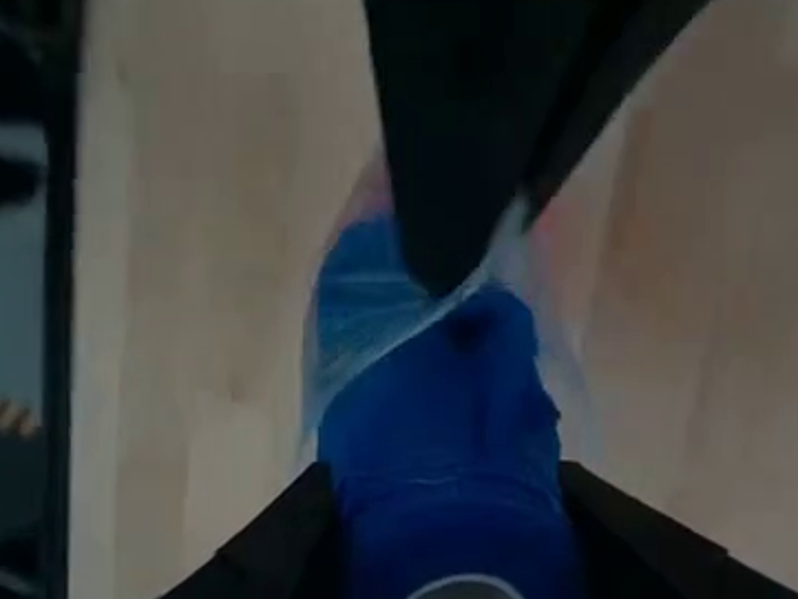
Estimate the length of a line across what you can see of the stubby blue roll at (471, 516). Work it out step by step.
Actual size ≈ 2.6 cm
Opposite edges: (344, 529), (562, 507)
Size in the image = √((562 - 344)² + (529 - 507)²) = 219 px
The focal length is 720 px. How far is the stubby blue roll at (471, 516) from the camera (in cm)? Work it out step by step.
Distance = focal length × actual size / size in the image = 720 × 2.6 / 219 = 8.5 cm
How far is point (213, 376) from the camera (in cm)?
33.8
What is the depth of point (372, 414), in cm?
10.1
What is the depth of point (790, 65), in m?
0.233
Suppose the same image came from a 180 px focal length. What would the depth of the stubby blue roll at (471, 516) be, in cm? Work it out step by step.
Distance = focal length × actual size / size in the image = 180 × 2.6 / 219 = 2.1 cm
